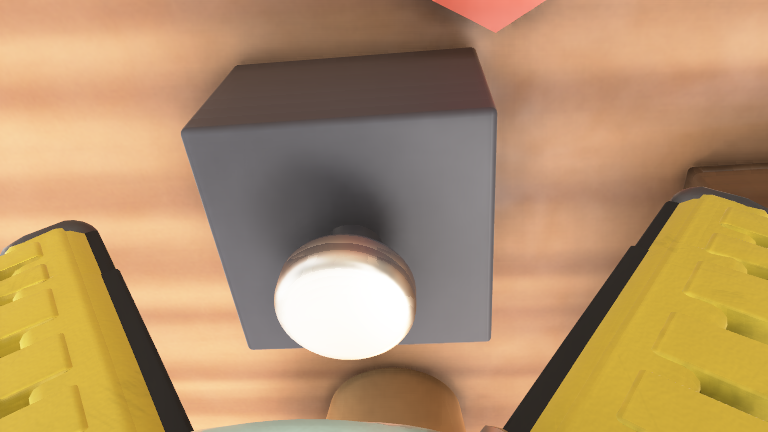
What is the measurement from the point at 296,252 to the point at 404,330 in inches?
1.46

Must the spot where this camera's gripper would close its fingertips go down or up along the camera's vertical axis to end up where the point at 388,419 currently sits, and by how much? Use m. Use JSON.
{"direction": "down", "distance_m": 0.087}

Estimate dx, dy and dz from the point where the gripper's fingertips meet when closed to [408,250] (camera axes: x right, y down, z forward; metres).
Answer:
(0.009, 0.001, 0.056)

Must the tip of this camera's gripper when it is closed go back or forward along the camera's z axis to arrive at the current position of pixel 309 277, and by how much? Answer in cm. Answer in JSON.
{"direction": "forward", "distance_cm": 2.4}

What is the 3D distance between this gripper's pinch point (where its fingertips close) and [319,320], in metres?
0.041

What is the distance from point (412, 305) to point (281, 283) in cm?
3.6

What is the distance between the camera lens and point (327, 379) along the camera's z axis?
11.78 inches

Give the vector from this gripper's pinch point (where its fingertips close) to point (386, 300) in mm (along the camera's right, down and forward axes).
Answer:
(2, 12, 28)

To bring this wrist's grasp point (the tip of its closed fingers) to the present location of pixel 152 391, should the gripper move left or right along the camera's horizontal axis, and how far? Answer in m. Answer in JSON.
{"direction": "left", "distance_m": 0.030}

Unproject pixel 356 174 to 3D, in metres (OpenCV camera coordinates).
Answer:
(-0.008, -0.012, 0.159)

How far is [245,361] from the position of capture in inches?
11.56

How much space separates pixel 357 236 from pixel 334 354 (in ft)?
0.122

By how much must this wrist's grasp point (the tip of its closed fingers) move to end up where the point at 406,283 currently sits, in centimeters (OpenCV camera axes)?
(0.8, 0.8, 2.7)

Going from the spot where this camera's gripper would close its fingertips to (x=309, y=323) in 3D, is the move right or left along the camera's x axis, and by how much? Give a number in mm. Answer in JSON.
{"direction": "left", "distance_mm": 19}

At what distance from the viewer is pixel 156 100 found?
21.3 cm

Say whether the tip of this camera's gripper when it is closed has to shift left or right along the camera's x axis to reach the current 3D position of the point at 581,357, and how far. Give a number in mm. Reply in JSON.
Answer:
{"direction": "right", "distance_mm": 28}

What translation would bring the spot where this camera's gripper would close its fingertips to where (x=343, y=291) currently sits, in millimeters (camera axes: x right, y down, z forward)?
(-9, 10, 26)

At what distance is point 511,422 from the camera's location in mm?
66

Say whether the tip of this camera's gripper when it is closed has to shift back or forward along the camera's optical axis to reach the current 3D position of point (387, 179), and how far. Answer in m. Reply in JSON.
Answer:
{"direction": "forward", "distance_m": 0.042}

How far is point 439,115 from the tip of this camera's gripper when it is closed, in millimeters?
51
